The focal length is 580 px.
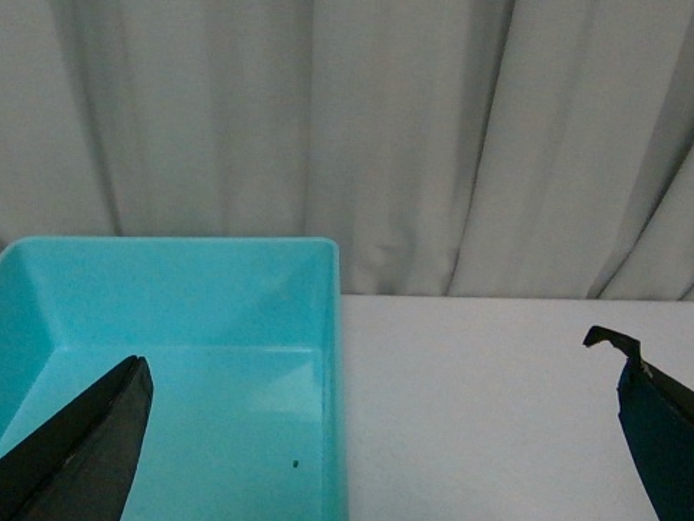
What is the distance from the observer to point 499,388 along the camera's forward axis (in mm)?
451

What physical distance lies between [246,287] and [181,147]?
0.12 metres

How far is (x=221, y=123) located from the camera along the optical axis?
0.42 meters

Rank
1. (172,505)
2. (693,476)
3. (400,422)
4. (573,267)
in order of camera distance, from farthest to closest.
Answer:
(573,267), (400,422), (172,505), (693,476)

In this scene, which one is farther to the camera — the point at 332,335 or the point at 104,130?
the point at 104,130

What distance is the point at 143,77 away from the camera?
400 mm

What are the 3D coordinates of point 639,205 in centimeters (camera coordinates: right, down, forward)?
(24.1, -4.5, 48.2)

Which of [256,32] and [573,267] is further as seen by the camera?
[573,267]

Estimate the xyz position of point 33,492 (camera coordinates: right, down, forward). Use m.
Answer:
(-0.037, 0.027, 0.067)

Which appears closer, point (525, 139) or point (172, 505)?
point (172, 505)

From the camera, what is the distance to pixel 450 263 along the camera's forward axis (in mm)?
516

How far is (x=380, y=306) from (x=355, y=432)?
145 millimetres

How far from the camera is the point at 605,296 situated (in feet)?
1.80

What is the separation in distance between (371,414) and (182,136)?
25.0 centimetres

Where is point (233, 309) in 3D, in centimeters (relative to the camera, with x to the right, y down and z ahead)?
(-8.9, 3.8, 44.9)

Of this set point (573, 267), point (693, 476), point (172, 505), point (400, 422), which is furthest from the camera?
point (573, 267)

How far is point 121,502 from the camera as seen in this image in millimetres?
90

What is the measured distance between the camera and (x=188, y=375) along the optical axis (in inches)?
17.42

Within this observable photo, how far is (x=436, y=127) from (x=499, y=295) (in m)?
0.19

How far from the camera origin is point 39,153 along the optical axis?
0.42 meters

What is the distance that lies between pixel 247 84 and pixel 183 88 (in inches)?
1.80

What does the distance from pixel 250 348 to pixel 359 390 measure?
0.10 meters

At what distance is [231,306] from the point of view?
1.466 feet
